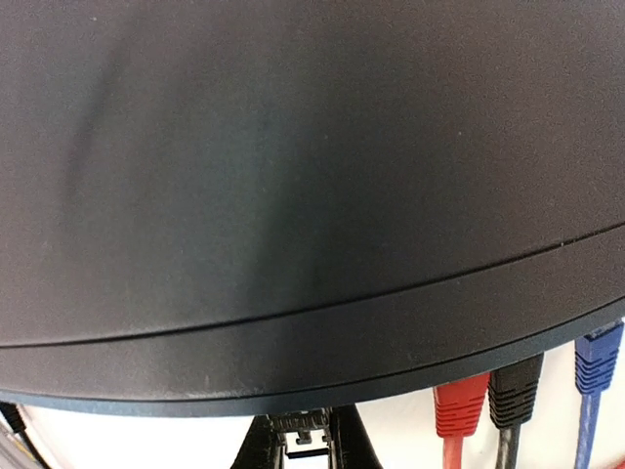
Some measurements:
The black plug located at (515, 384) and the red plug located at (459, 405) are 14 mm apart.
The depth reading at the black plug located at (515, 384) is 63 mm.
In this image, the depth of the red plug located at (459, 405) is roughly 68 mm.
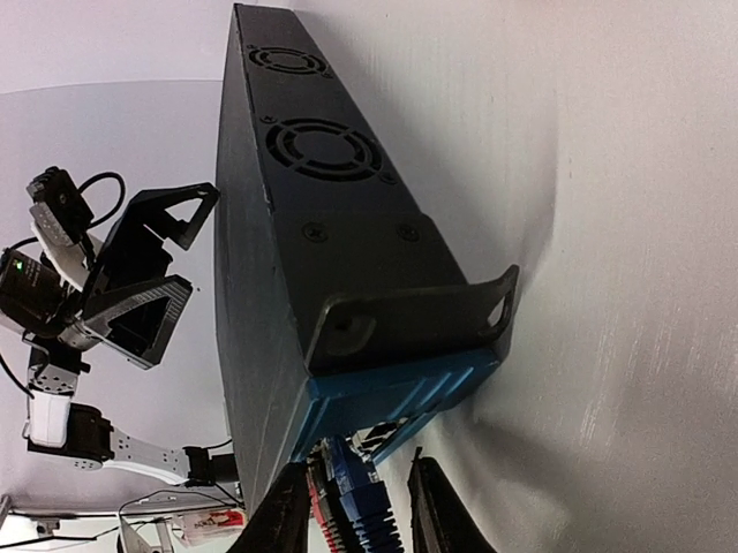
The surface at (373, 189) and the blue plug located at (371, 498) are 82 mm apart.
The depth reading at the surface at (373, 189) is 109 mm.
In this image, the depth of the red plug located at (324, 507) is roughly 109 mm.
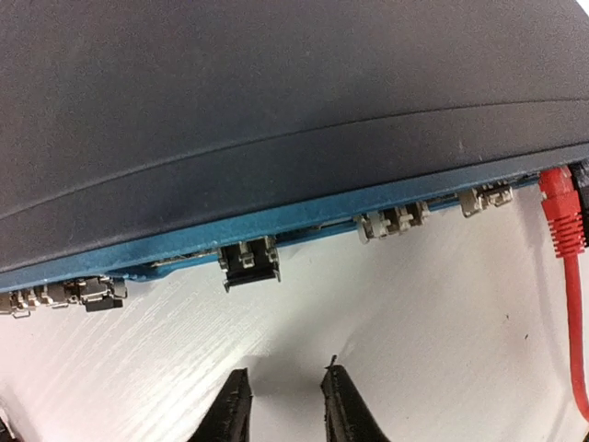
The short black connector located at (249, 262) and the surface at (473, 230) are 88 mm apart.
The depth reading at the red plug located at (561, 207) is 78 mm.
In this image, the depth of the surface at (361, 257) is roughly 106 mm.
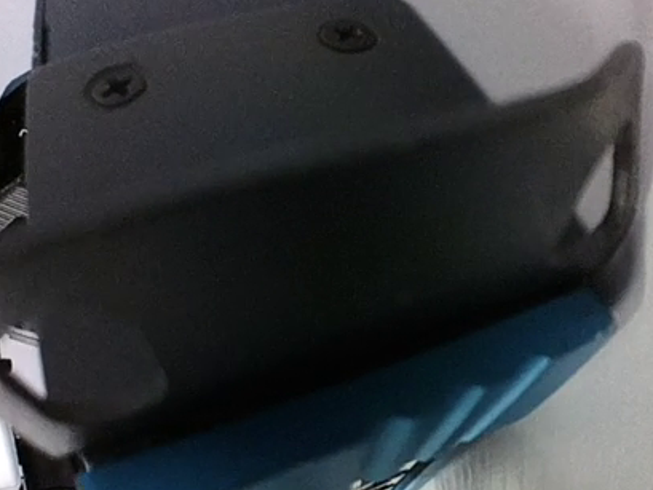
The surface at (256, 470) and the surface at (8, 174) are 284 mm apart.
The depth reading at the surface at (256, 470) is 32 mm.
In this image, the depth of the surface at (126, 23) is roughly 59 mm.
